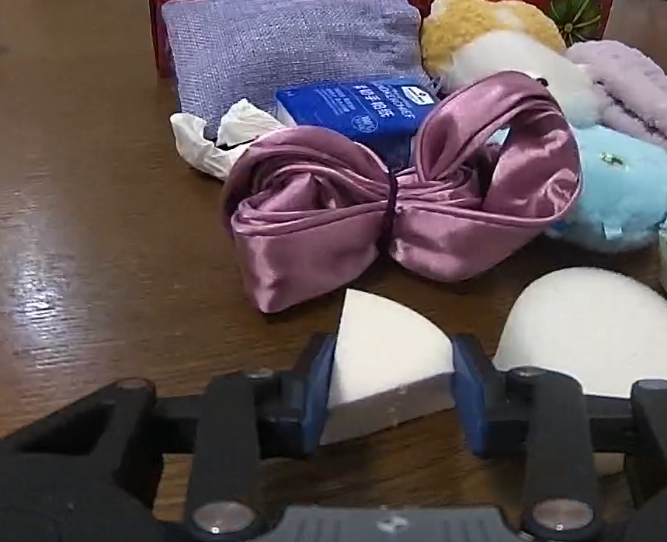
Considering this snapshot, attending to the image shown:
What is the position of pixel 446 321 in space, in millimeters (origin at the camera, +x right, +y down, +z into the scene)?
(38, 18, 195)

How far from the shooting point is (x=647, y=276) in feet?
0.70

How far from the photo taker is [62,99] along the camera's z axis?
11.73 inches

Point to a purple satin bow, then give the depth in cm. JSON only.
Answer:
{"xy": [399, 185], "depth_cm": 19.8}

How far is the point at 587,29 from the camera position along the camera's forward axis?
14.83 inches

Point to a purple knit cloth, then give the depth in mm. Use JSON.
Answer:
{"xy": [283, 45], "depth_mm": 279}

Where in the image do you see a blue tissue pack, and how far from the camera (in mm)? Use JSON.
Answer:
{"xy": [360, 107], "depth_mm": 247}

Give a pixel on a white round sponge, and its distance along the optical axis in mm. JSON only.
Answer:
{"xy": [601, 332], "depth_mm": 148}

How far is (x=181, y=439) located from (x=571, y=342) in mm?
102

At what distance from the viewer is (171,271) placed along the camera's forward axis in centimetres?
20.5

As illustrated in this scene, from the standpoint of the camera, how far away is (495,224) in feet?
0.60

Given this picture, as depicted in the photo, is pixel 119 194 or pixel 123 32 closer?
pixel 119 194

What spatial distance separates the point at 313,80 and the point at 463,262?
0.452 feet

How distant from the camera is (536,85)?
181mm

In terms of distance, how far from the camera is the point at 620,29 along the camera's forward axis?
1.623ft

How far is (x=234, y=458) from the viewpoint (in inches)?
3.05

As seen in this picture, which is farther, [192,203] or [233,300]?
[192,203]

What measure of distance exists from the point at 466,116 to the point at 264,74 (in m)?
0.13

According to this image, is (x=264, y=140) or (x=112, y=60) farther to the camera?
(x=112, y=60)

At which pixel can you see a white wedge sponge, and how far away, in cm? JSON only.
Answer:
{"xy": [383, 363], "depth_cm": 15.5}

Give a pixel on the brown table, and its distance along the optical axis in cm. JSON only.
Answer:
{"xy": [11, 231], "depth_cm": 21.3}

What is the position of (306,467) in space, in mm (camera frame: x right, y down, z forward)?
(-8, 54, 152)
